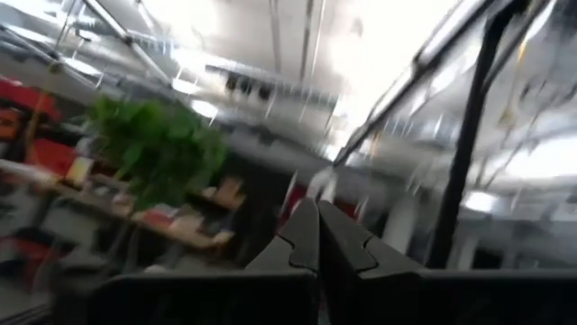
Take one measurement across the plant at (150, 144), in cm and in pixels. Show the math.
Real span ≈ 15.7 cm
Opposite edges: (116, 167), (196, 115)
Span in pixels = √((196 - 116)² + (167 - 115)²) = 95 px
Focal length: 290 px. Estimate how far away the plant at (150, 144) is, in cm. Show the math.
Distance = focal length · real span / span in pixels = 290 · 15.7 / 95 = 47.9 cm
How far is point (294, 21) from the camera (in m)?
3.095
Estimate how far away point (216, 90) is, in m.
4.710
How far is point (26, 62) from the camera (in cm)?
458.2
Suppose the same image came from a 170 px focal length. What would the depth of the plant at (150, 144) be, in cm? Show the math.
Distance = focal length · real span / span in pixels = 170 · 15.7 / 95 = 28.1 cm
